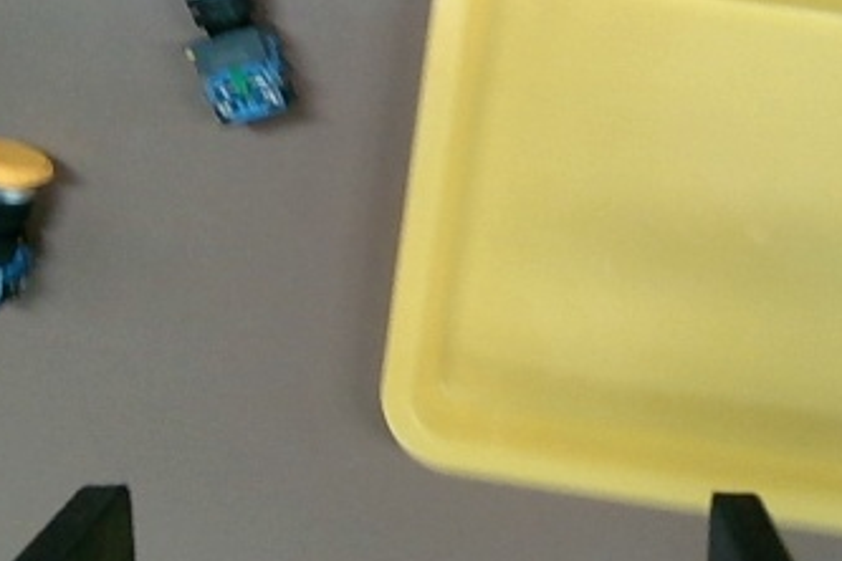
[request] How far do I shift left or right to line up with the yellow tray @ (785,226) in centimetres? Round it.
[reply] Right by 15 cm.
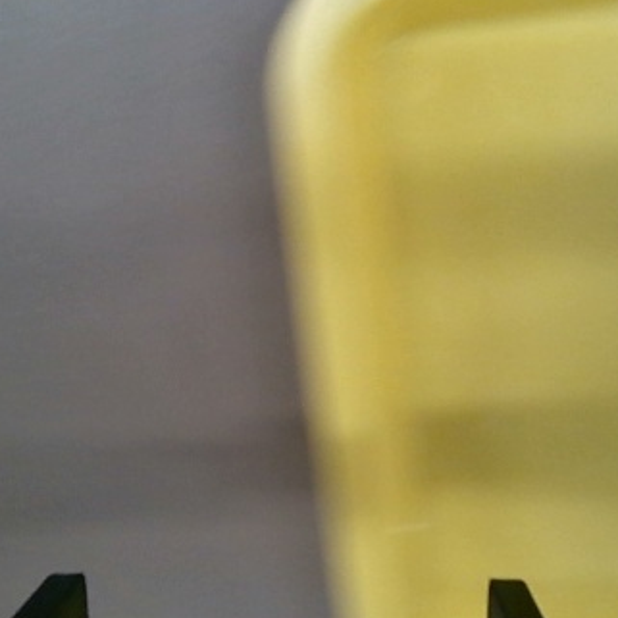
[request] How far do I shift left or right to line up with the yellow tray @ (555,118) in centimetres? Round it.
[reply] Right by 7 cm.
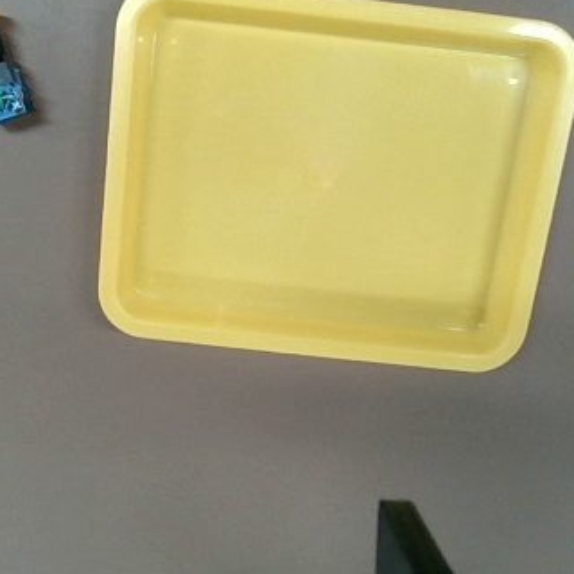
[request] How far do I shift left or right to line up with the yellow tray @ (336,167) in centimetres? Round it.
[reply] Right by 10 cm.
